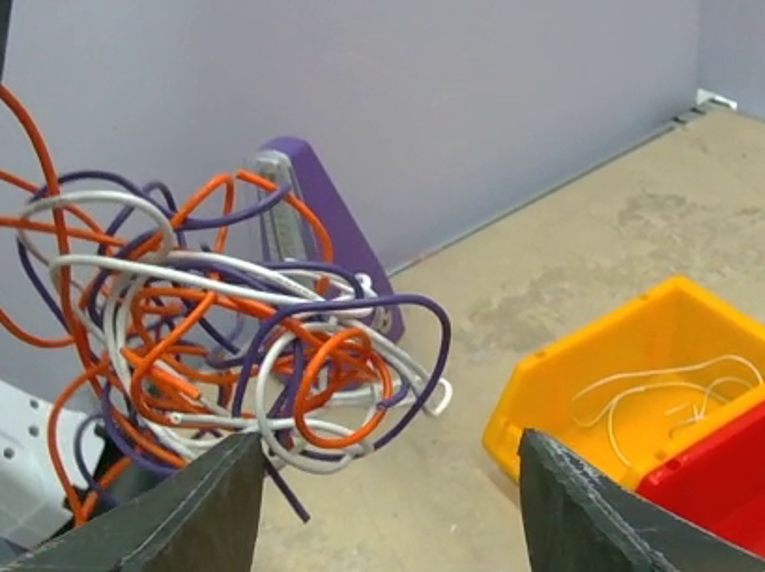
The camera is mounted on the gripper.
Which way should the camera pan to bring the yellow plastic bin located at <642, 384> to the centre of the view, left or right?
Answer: Right.
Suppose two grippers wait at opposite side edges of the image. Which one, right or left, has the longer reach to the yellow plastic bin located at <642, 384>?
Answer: Left.
